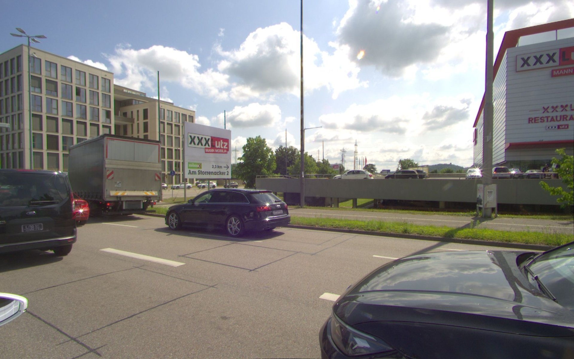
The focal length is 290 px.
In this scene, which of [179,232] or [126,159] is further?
[126,159]

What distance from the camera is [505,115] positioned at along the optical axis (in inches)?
2306

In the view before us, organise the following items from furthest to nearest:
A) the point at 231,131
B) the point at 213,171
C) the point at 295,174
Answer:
1. the point at 295,174
2. the point at 231,131
3. the point at 213,171

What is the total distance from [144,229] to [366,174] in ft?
71.2

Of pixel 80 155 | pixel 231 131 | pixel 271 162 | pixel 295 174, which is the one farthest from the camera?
pixel 295 174

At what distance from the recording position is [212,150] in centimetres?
2488

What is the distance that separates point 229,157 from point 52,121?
54780 millimetres

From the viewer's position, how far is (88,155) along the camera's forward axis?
48.6 ft

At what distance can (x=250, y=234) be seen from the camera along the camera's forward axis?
9.32 metres

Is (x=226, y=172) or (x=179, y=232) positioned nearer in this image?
(x=179, y=232)

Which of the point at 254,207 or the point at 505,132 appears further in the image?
the point at 505,132

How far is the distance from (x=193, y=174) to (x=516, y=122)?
6339 cm

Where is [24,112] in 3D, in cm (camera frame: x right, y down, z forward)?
(-5040, -1329, 5632)

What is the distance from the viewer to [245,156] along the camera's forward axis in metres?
37.7

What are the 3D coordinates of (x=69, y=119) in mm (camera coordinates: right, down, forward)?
(-46135, -13418, 62225)

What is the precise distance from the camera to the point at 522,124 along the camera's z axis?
57001 mm

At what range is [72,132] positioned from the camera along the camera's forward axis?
62.7 m

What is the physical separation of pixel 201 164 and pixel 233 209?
16.0m

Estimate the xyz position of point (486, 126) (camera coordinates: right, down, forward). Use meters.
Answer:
(7.78, -2.21, 11.48)

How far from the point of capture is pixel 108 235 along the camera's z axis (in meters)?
9.17

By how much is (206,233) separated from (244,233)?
5.18 feet

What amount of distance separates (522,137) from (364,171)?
4852 centimetres

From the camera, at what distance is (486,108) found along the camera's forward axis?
11464 millimetres
